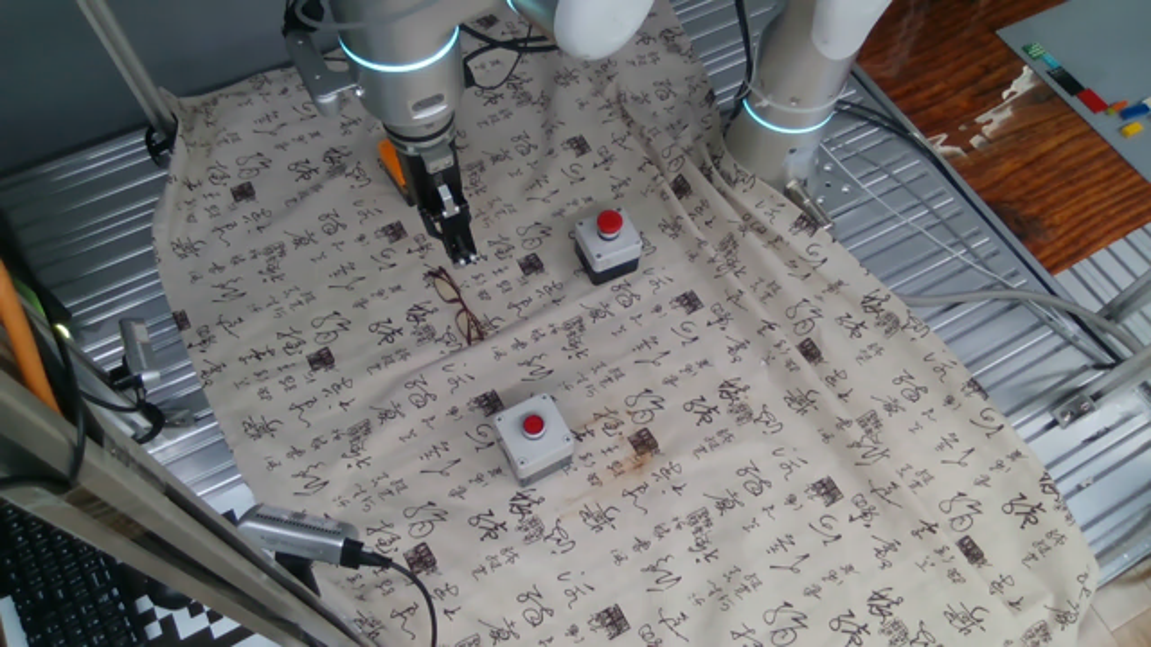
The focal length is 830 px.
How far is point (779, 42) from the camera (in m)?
0.98
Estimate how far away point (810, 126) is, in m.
1.07
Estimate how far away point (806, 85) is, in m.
1.01
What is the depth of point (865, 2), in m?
0.90
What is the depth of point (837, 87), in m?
1.03
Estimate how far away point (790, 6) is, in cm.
93.9
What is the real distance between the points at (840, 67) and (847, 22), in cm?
8.4
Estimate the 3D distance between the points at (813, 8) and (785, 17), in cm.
6.3
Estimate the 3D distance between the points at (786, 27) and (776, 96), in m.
0.10
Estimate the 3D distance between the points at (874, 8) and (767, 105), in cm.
18.1
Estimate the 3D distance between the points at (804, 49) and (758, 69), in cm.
8.6
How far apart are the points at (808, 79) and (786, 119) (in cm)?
7.2
